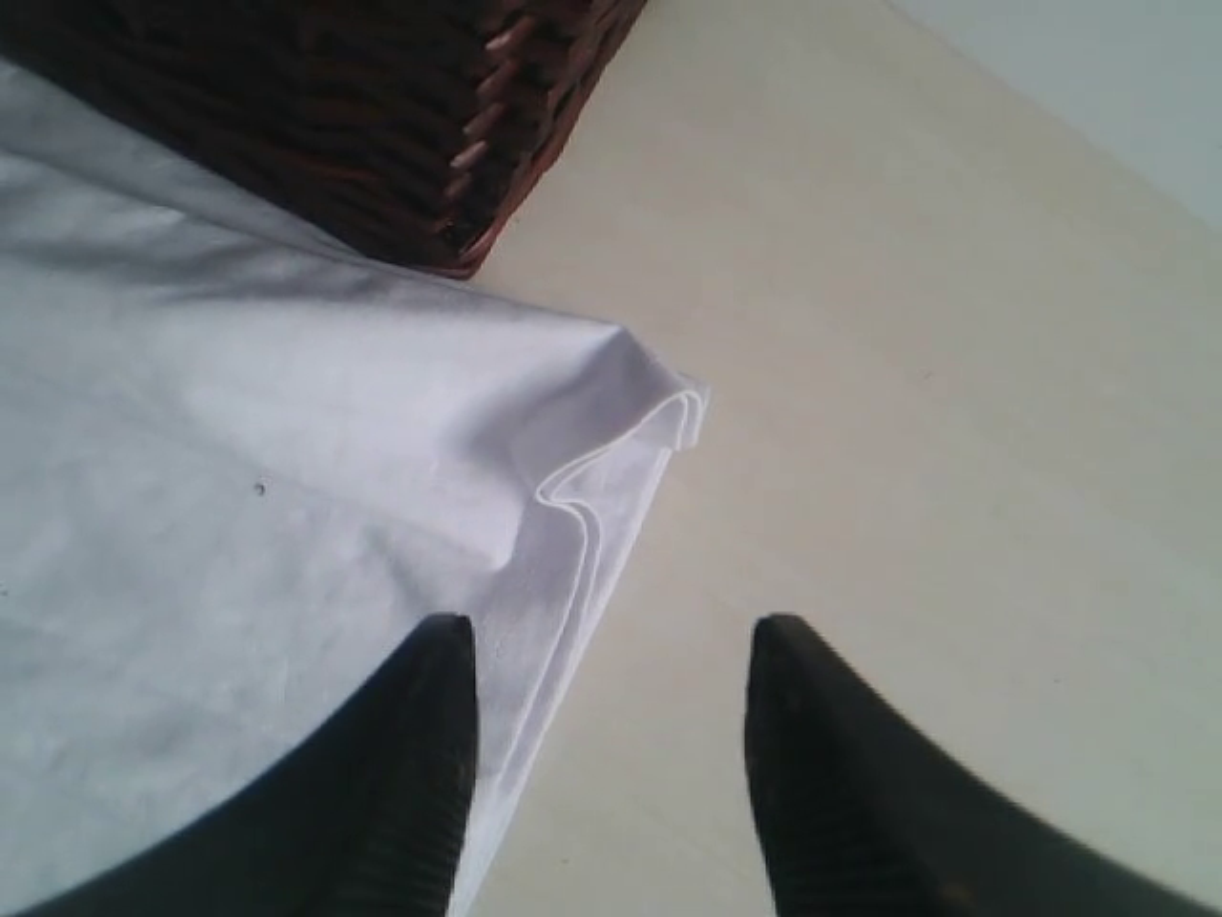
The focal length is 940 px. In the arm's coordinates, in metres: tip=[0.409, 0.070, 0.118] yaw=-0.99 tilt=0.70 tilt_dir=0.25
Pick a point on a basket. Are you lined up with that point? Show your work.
Basket: at (401, 123)
Where the gripper would land if it went straight down: (446, 692)
Offset right in the picture ~ -0.028 m
Offset up in the picture ~ 0.131 m
Picture right, in the arm's axes = (cos(yaw), sin(yaw)) = (cos(-0.99), sin(-0.99)) = (0.549, -0.836)
Picture up, in the arm's axes = (-sin(yaw), cos(yaw)) = (0.836, 0.549)
Move = offset right * picture right + offset up * picture up = -0.028 * (0.549, -0.836) + 0.131 * (0.836, 0.549) = (0.094, 0.095) m
Target = tip + move = (0.409, 0.070) + (0.094, 0.095) = (0.503, 0.165) m
Distance to move = sqrt(0.094**2 + 0.095**2) = 0.134 m
Lined up (within 0.02 m)? 0.134 >= 0.02, so no
